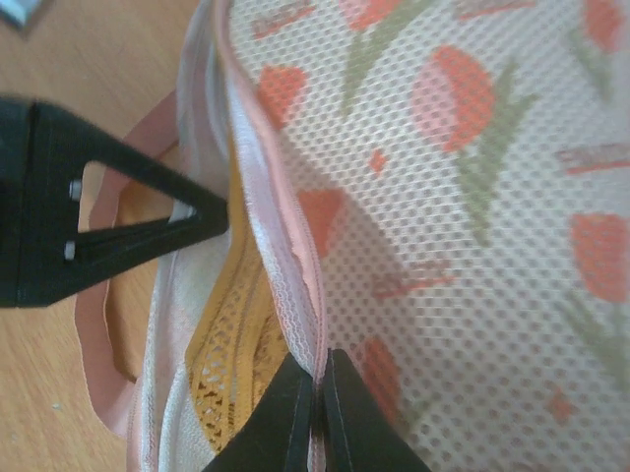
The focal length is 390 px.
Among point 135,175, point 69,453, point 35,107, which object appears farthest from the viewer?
point 69,453

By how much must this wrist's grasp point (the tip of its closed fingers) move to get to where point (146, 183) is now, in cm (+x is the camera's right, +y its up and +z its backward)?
(-6.3, 5.2, -4.9)

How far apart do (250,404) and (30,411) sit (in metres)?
0.15

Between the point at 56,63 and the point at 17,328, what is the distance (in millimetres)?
171

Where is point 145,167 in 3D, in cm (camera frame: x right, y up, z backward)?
(-6.2, 2.4, -14.2)

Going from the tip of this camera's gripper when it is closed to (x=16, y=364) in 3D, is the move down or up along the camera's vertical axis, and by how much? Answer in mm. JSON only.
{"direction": "down", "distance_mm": 38}

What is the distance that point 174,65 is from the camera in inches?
8.86

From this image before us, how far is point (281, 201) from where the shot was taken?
135mm

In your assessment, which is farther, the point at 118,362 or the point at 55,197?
the point at 118,362

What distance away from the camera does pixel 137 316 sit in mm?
196

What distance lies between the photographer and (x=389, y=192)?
13.5 cm

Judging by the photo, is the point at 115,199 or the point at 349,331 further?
the point at 115,199

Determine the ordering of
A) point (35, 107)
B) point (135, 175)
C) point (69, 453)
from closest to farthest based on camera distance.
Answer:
1. point (35, 107)
2. point (135, 175)
3. point (69, 453)

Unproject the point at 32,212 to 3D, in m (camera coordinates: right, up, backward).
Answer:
(-0.086, 0.006, -0.118)

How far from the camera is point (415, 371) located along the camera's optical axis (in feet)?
0.39

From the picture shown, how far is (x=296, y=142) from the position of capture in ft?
0.47

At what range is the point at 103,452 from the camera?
0.607ft

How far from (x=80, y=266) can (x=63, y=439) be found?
119 millimetres

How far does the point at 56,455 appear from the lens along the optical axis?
0.628 feet

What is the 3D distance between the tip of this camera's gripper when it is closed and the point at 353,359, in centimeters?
3.2

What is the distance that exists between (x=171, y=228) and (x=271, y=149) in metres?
0.05

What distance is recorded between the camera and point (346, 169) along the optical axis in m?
0.14

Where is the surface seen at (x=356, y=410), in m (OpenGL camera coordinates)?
(0.007, -0.030, -0.064)

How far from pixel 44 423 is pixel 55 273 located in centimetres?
12.2

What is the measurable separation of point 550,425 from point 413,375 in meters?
0.04

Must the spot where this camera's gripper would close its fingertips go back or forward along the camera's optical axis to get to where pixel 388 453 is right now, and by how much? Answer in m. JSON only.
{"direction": "back", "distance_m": 0.042}

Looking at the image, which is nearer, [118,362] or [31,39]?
[118,362]
